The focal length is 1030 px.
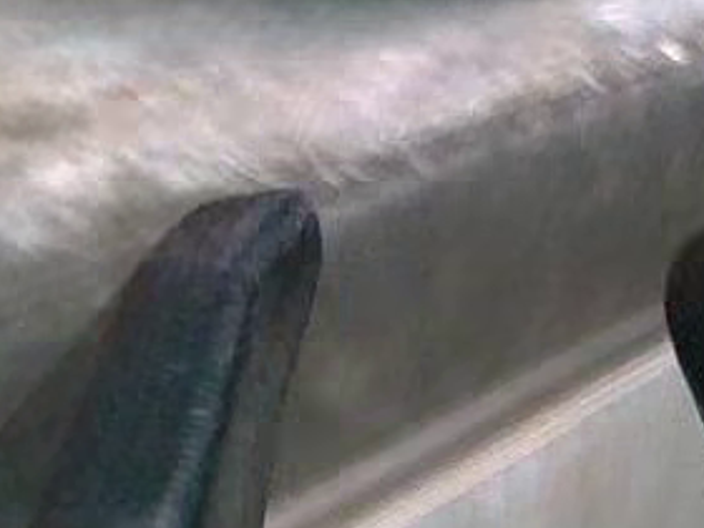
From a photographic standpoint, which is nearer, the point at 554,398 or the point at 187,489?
the point at 187,489

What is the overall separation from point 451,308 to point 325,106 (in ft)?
0.18

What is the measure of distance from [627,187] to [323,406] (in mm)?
91

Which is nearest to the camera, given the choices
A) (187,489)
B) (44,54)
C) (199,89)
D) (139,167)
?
(187,489)

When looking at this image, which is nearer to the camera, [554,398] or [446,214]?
[446,214]

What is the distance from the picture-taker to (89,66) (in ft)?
0.87

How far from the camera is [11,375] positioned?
0.607 feet

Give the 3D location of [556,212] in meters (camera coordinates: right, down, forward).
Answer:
(0.048, -0.012, 0.241)

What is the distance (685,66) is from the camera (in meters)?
0.24

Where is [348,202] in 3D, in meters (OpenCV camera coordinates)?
(-0.001, -0.013, 0.208)

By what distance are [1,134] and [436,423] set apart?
122 mm

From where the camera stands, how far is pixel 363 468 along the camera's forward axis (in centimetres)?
24.9

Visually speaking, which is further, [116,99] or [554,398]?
[554,398]

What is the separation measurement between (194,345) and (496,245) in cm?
16.9

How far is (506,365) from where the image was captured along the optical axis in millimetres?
259

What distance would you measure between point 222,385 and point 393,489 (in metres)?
0.20

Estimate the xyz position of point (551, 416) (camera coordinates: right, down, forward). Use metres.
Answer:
(0.054, 0.040, 0.279)

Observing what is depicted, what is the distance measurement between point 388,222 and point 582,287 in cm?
7.0

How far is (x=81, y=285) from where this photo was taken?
0.19 metres

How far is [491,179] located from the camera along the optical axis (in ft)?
0.74

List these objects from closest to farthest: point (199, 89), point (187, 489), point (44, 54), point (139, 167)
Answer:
point (187, 489) < point (139, 167) < point (199, 89) < point (44, 54)

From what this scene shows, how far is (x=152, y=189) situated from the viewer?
206 mm

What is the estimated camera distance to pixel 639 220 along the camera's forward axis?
10.22 inches
